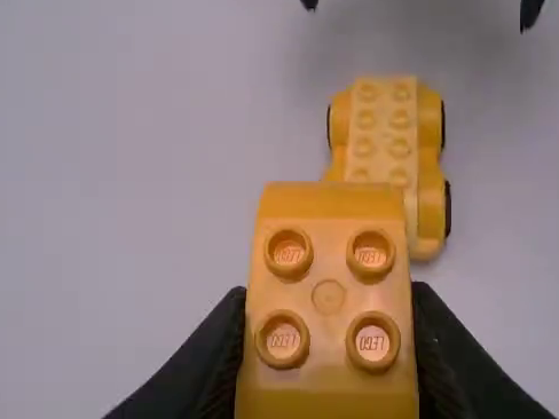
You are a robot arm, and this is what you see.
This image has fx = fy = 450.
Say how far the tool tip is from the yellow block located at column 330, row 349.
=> about 0.5 inches
